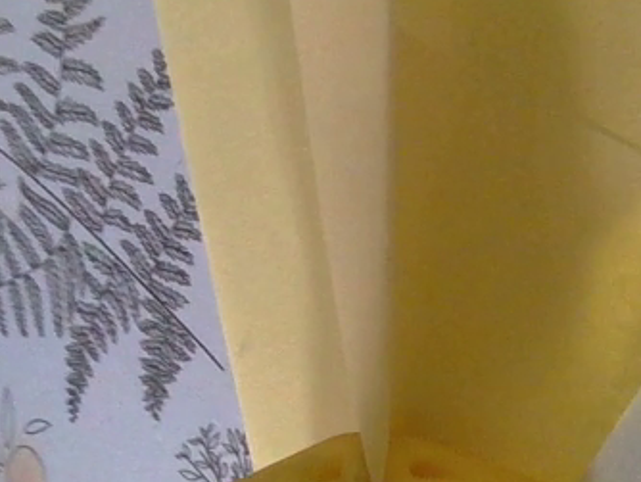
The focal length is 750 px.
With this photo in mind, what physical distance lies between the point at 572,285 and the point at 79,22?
3.73 inches

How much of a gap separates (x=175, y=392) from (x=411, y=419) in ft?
0.133

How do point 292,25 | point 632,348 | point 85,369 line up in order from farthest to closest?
point 85,369, point 292,25, point 632,348

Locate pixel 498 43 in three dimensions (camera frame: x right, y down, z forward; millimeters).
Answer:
(21, -24, 88)

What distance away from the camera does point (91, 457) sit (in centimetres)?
12.9

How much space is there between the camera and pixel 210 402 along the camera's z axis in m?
0.115

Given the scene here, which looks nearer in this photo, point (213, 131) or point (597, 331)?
point (597, 331)

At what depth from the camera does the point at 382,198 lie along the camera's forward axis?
0.097 metres

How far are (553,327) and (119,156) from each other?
76mm

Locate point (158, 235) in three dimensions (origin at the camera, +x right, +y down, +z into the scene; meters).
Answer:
(-0.025, -0.001, 0.120)

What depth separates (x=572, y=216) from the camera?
3.30 inches

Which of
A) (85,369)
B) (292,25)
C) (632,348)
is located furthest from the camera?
(85,369)

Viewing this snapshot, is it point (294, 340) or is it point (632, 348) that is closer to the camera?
point (632, 348)

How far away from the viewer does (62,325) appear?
0.437 feet

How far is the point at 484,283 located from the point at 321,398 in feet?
0.093

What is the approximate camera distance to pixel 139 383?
0.403ft

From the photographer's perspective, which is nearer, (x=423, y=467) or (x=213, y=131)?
(x=423, y=467)

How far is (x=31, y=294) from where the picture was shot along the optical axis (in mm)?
138

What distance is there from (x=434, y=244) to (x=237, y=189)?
33 mm

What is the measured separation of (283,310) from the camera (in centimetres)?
10.6

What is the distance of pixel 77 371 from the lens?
0.429ft

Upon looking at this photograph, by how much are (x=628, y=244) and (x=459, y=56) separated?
0.099ft

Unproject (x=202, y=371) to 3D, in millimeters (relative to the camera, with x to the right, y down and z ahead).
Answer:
(-18, 19, 115)
